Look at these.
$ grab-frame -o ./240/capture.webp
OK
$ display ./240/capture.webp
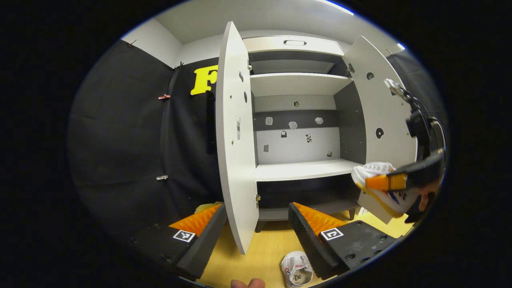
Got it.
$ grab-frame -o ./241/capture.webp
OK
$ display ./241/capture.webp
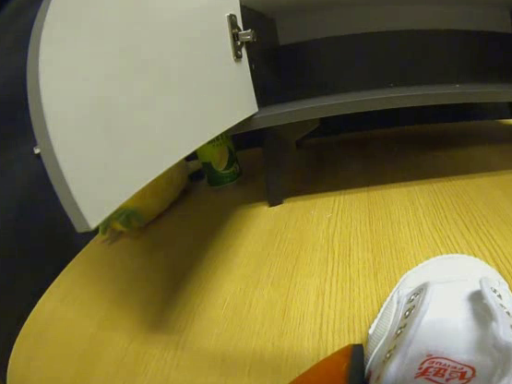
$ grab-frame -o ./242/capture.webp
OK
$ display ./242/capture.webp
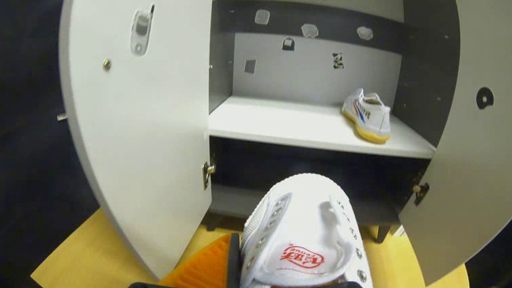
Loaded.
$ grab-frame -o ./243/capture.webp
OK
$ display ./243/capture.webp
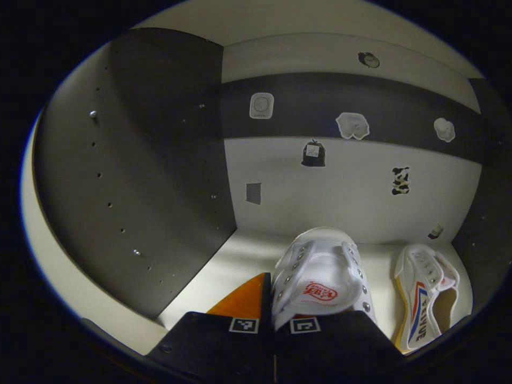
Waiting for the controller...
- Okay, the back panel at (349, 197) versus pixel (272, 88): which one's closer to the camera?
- pixel (272, 88)
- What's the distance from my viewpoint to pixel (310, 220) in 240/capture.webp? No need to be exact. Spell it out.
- nine centimetres
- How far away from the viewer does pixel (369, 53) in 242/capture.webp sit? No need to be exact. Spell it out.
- fifty-two centimetres
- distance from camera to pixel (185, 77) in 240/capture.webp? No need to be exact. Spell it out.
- ninety centimetres
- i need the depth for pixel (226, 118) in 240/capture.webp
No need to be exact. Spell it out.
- twenty-one centimetres
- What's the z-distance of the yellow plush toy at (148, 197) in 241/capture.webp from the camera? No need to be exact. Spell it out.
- forty-five centimetres
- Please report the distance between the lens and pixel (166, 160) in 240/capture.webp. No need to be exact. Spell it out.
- seventy-eight centimetres
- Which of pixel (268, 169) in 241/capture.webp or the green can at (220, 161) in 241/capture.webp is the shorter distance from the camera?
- pixel (268, 169) in 241/capture.webp
